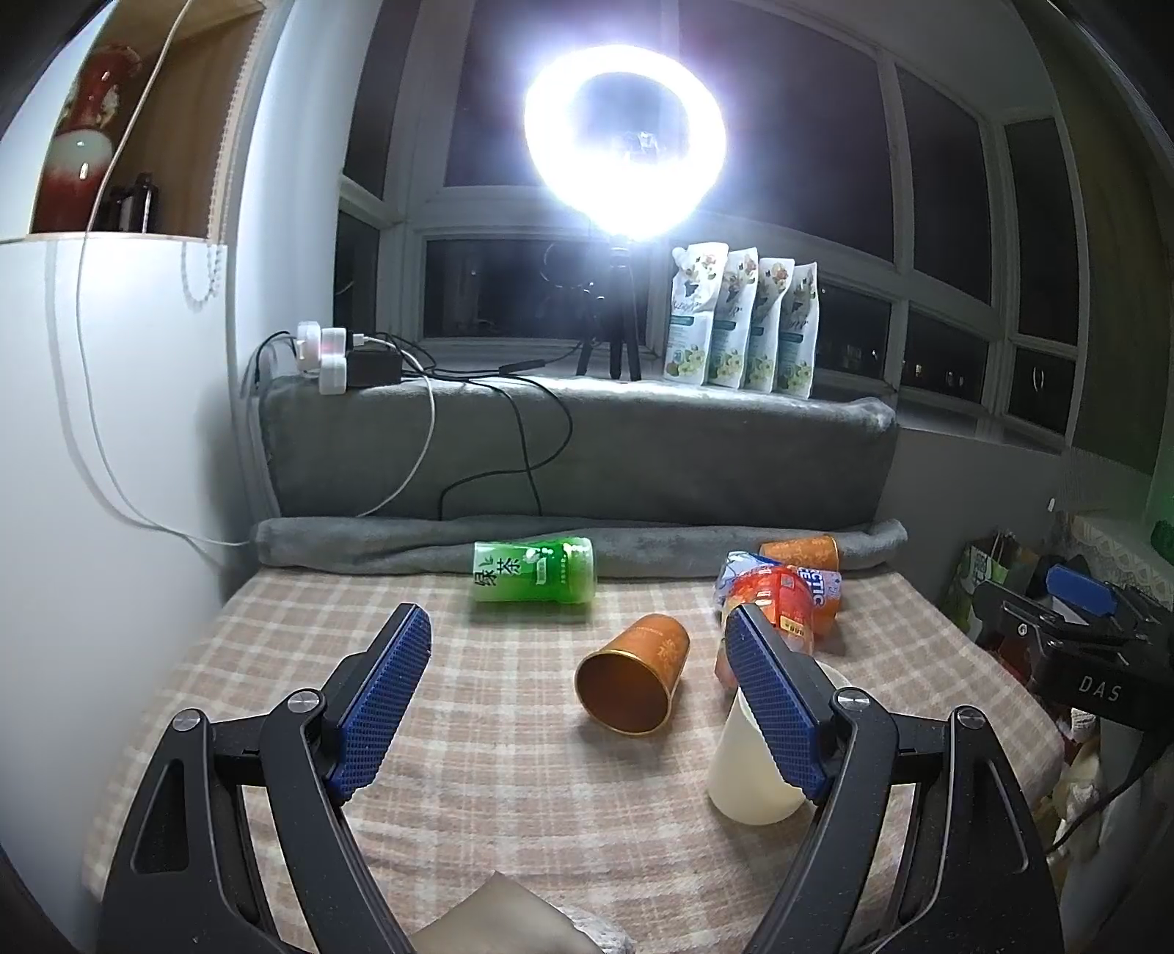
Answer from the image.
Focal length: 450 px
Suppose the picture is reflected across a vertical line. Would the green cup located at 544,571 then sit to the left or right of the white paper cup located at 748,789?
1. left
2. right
2
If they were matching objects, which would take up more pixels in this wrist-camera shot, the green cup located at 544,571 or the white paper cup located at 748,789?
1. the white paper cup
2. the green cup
1
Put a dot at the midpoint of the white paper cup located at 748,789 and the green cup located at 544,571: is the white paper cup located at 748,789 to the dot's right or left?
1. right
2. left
1
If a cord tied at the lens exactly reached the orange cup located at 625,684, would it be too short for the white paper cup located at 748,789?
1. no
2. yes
1
